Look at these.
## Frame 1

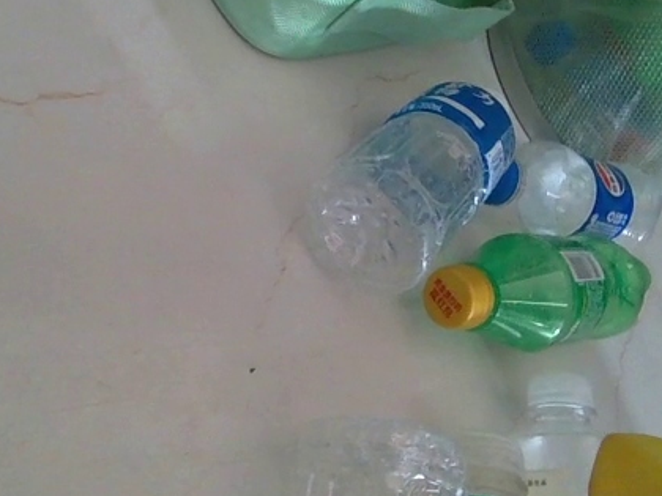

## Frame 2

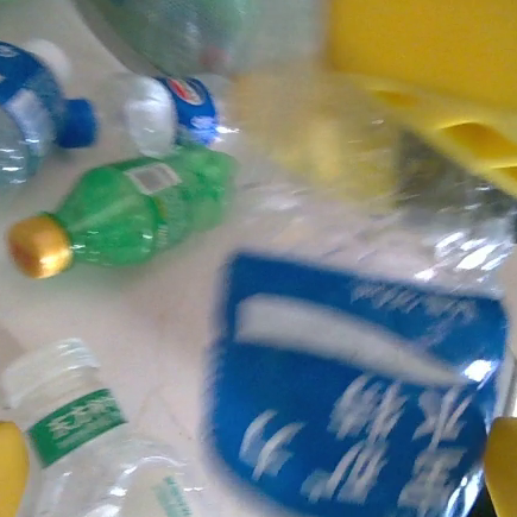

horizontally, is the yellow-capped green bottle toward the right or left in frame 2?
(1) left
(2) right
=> (1) left
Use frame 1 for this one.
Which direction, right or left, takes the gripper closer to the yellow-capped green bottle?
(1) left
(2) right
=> (2) right
